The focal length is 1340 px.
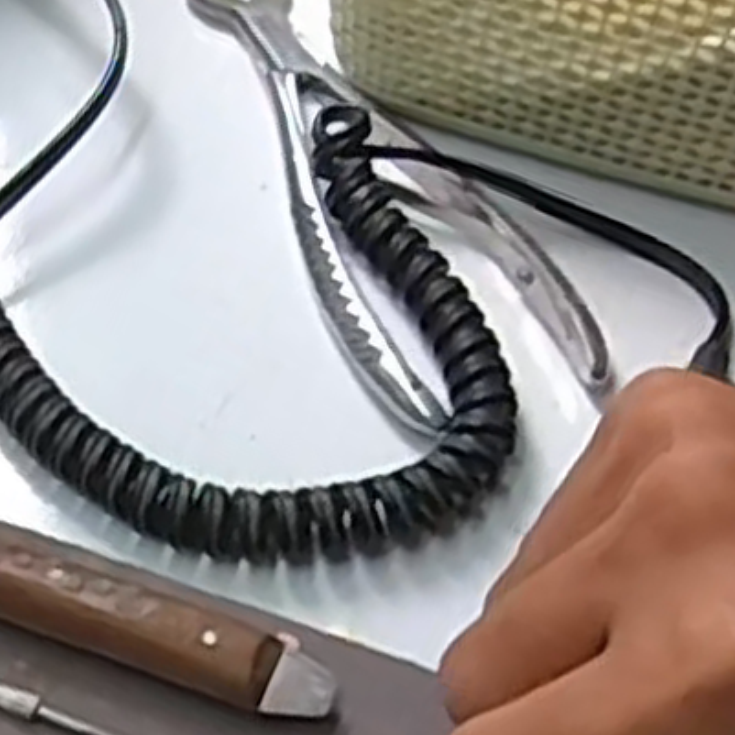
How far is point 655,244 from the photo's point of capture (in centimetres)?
36.1

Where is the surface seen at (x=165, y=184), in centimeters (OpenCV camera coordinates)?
(-5.7, -5.2, 37.2)

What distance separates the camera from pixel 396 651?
0.281 metres

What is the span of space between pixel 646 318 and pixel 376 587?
10.7cm

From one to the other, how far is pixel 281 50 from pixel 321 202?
6.6 centimetres

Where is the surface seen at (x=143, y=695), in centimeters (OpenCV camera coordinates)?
(-4.4, 6.4, 26.6)

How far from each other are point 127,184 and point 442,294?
0.333 ft

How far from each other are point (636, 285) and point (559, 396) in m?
0.044

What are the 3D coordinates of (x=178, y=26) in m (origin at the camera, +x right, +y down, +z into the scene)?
(-0.058, -0.106, 0.403)

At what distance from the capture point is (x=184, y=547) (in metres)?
0.287

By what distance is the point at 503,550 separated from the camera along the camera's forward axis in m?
0.302

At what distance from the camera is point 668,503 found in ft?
0.683

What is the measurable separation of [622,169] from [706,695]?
0.203 m

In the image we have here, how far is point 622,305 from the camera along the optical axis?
351 mm

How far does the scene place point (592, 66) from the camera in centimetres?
34.4

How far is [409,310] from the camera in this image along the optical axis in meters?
0.334

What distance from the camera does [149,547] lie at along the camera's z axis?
11.33 inches

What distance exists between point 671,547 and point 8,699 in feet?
0.432
